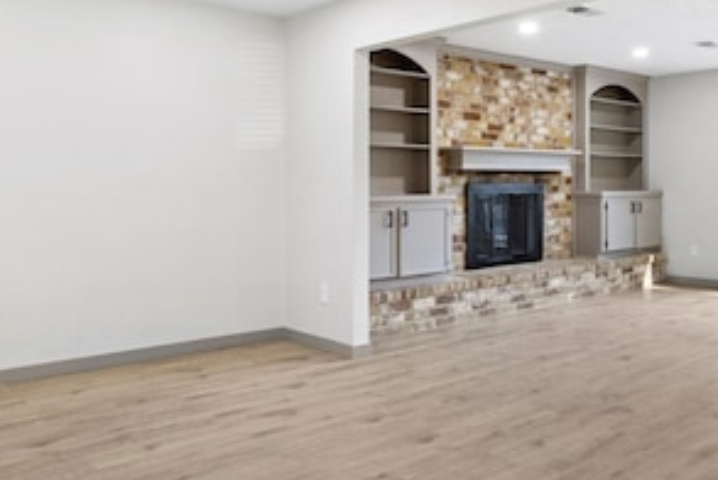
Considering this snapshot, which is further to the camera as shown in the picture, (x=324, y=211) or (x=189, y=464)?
(x=324, y=211)

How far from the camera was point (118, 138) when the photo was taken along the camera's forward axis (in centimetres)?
493

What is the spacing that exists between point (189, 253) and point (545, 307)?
11.2ft

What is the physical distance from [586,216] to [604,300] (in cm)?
107

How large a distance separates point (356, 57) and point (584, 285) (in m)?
3.84

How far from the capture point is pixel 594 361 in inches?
185

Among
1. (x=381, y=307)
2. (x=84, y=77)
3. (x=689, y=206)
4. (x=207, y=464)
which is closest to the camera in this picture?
(x=207, y=464)

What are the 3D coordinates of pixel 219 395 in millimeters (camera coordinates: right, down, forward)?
(-759, 866, 4281)

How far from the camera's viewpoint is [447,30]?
4.19 m

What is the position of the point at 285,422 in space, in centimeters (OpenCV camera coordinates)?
(-34, 90, 376)

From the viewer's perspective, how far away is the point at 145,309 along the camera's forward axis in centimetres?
513

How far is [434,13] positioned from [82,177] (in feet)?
8.10

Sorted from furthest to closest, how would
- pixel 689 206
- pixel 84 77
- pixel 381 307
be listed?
1. pixel 689 206
2. pixel 381 307
3. pixel 84 77

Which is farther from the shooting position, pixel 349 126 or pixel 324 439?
pixel 349 126

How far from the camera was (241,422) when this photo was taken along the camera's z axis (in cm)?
379

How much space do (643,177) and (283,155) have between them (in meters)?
4.98

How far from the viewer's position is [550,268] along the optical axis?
703 centimetres

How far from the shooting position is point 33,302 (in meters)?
4.73

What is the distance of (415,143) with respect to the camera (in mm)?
6452

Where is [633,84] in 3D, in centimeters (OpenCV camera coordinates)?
(332, -188, 819)

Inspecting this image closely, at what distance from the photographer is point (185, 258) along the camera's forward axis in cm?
526

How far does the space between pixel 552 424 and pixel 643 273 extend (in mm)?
4978

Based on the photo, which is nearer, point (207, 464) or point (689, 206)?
point (207, 464)
